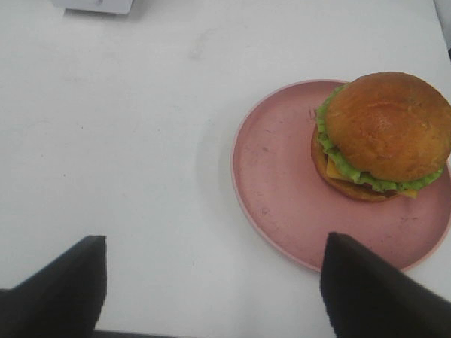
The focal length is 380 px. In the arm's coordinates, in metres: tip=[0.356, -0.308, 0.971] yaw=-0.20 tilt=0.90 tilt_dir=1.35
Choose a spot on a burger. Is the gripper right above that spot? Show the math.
Burger: pixel (383, 140)
Going straight down, the gripper lands at: (201, 336)
Gap right in the picture ≈ 0.139 m
Gap up in the picture ≈ 0.130 m
Picture right, in the arm's axes = (cos(yaw), sin(yaw)) = (cos(-0.20), sin(-0.20)) = (0.980, -0.199)
Picture up, in the arm's axes = (-sin(yaw), cos(yaw)) = (0.199, 0.980)
Move = gap right × picture right + gap up × picture up = 0.139 × (0.980, -0.199) + 0.130 × (0.199, 0.980) = (0.162, 0.100) m
Target = tip + move = (0.356, -0.308) + (0.162, 0.100) = (0.518, -0.208) m
Distance to move = √(0.162² + 0.100²) = 0.190 m
Lined up (within 0.02 m)? 0.190 ≥ 0.02, so no
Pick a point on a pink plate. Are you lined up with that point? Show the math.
Pink plate: pixel (287, 202)
Going straight down, the gripper lands at: (201, 336)
Gap right in the picture ≈ 0.081 m
Gap up in the picture ≈ 0.114 m
Picture right, in the arm's axes = (cos(yaw), sin(yaw)) = (cos(-0.20), sin(-0.20)) = (0.980, -0.199)
Picture up, in the arm's axes = (-sin(yaw), cos(yaw)) = (0.199, 0.980)
Move = gap right × picture right + gap up × picture up = 0.081 × (0.980, -0.199) + 0.114 × (0.199, 0.980) = (0.102, 0.096) m
Target = tip + move = (0.356, -0.308) + (0.102, 0.096) = (0.458, -0.212) m
Distance to move = √(0.102² + 0.096²) = 0.140 m
Lined up (within 0.02 m)? 0.140 ≥ 0.02, so no
